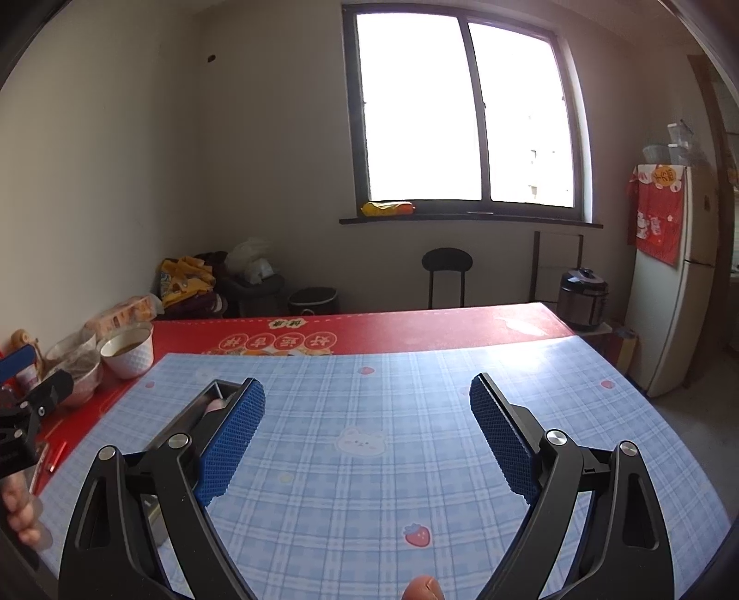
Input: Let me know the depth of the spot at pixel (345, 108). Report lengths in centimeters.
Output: It's 116.4 centimeters away.
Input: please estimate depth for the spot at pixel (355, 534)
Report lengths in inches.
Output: I'd say 8.5 inches.
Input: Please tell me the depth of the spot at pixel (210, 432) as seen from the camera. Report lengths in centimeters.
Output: It's 7.1 centimeters away.
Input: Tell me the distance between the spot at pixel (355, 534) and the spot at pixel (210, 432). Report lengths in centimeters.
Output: My estimate is 23.9 centimeters.
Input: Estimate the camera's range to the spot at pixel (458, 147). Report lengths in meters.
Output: 1.316 meters from the camera.
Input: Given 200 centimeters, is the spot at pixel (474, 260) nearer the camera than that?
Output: Yes
